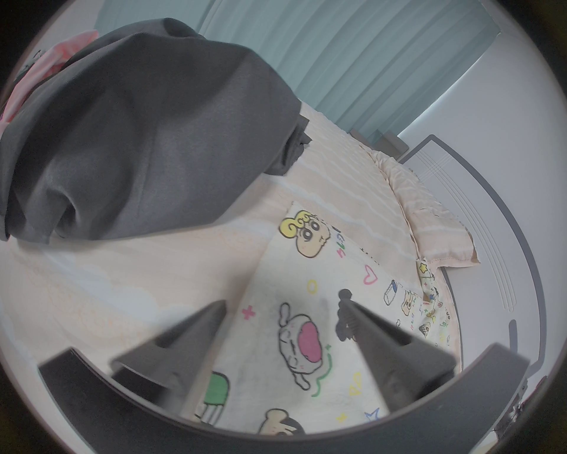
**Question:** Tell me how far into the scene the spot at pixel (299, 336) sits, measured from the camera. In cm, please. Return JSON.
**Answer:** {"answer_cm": 8.6}

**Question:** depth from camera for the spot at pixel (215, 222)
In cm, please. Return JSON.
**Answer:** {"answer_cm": 10.4}

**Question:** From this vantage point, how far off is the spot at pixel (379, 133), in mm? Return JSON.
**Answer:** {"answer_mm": 1113}

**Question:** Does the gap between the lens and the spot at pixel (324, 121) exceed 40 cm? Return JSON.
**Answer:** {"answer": true}

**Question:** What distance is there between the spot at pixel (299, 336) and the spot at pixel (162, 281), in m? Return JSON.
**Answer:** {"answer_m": 0.089}

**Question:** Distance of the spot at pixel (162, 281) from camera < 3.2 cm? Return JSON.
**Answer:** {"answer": false}

